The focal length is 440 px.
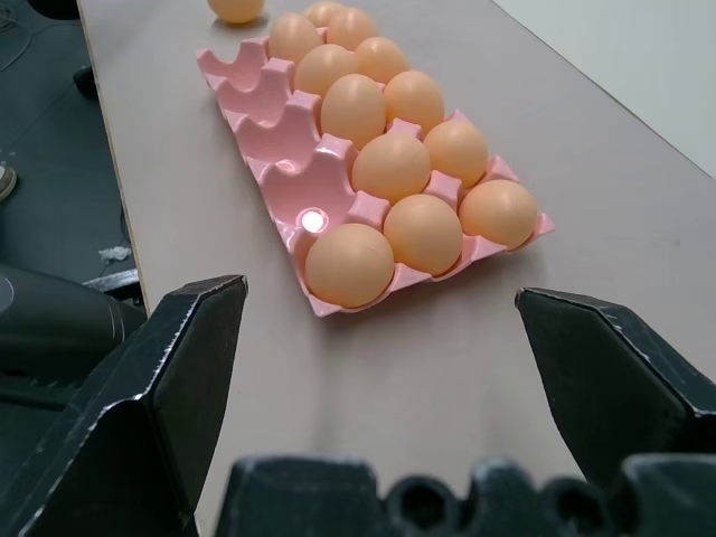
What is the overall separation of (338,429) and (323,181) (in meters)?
0.127

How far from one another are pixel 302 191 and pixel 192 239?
0.222ft

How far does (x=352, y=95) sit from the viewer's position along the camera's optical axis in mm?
253

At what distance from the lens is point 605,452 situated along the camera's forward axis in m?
0.073

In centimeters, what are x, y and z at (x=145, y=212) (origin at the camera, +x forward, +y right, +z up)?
(25.9, -12.1, 3.2)

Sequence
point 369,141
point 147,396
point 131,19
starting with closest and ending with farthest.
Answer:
point 147,396
point 369,141
point 131,19

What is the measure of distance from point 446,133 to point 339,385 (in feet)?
0.486

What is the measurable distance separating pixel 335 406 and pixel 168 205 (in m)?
0.158

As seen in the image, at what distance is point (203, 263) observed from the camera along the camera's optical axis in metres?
0.238

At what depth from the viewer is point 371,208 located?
0.731 ft

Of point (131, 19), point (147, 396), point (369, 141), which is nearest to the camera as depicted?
point (147, 396)

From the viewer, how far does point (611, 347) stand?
70 millimetres

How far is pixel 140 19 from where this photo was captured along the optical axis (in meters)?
0.395

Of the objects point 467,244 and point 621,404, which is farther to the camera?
point 467,244

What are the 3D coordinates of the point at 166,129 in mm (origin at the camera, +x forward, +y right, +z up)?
(304, -129, 95)

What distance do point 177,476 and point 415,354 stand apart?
0.157 meters

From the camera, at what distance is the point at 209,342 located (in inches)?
2.97

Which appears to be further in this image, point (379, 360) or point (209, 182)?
point (209, 182)

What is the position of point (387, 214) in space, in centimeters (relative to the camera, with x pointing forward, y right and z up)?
(22.6, 1.8, 2.7)

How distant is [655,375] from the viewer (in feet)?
0.204

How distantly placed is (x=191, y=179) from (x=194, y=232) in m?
0.044

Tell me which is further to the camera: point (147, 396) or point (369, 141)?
point (369, 141)

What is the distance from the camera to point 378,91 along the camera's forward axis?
261 mm
